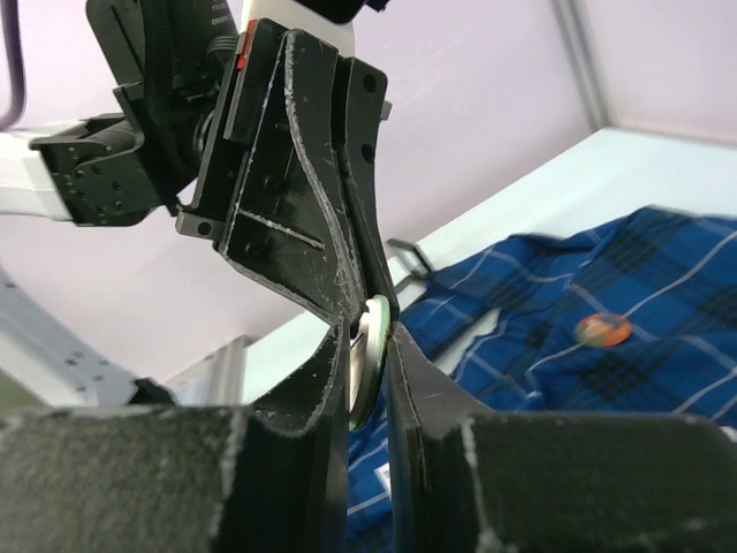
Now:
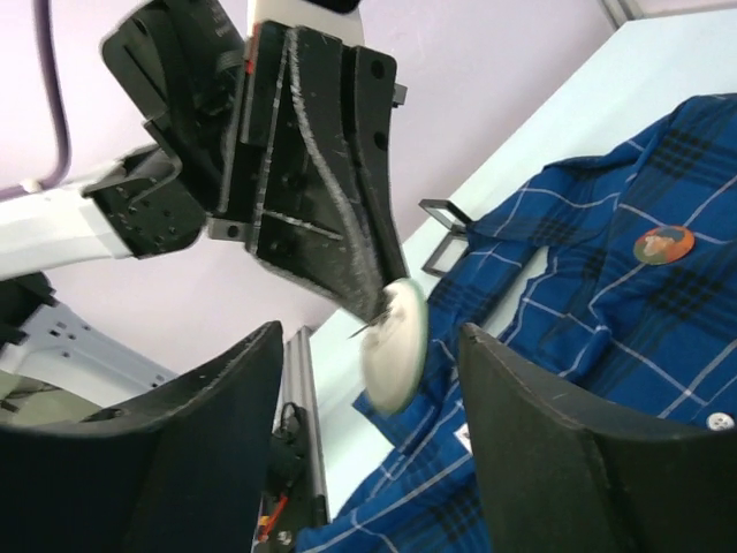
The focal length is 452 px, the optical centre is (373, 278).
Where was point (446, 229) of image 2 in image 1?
[406, 272]
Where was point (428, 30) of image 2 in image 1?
[431, 85]
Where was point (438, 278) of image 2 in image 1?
hidden
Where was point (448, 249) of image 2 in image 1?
[404, 291]
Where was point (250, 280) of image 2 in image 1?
[201, 277]
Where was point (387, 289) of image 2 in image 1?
[367, 304]
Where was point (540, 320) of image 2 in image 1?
[480, 376]
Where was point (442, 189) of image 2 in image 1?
[411, 234]
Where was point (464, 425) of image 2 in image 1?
[386, 463]
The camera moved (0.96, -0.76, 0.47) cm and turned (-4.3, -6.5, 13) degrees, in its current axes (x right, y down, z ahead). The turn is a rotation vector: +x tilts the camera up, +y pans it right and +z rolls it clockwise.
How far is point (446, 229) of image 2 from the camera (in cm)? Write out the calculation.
Match in image 1: (406, 272)
Lens distortion: small
With the camera's turn undone = (406, 272) rotated by (4.3, 6.5, -13) degrees = (452, 225)
Disparity in x = 452 - 446 = 6 px, too small to triangulate
Estimated depth ≈ 65.5 cm
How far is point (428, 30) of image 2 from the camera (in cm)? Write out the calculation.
Match in image 1: (431, 85)
Lens distortion: small
With the camera's turn undone = (431, 85) rotated by (4.3, 6.5, -13) degrees = (435, 26)
Disparity in x = 435 - 428 = 7 px, too small to triangulate
Estimated depth ≈ 64.7 cm
